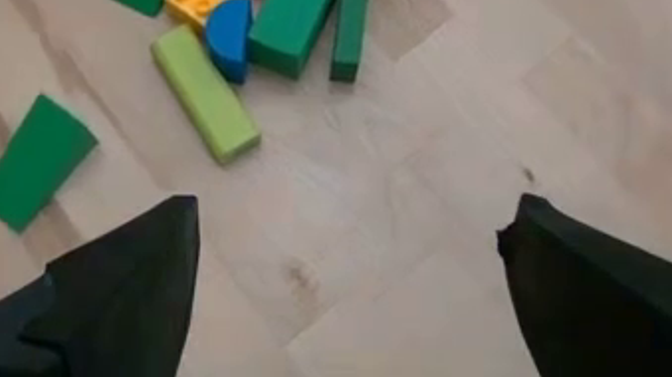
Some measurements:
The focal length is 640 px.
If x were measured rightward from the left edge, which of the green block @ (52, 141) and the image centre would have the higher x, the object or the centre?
The centre.
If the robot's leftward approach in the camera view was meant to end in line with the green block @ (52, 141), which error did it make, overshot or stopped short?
Stopped short.
